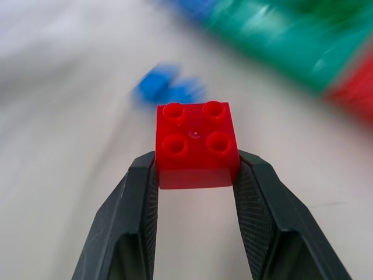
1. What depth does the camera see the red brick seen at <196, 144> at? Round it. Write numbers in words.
Nine centimetres.
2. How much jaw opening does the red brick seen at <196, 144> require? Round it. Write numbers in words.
Three centimetres.
